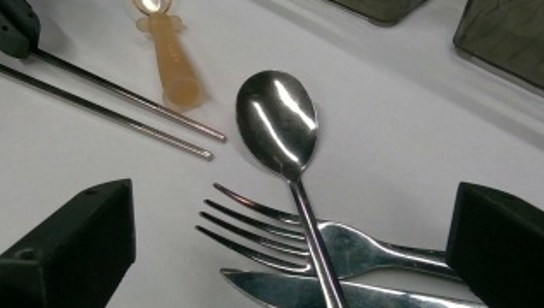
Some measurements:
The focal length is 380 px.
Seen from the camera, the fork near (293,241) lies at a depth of 14.2 centimeters.
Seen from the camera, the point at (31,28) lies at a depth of 20.9 centimeters.
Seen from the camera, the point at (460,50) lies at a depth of 20.4 centimeters.
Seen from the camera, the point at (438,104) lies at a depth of 18.2 centimeters.
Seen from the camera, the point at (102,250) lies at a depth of 7.1 centimeters.
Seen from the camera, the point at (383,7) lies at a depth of 21.6 centimeters.
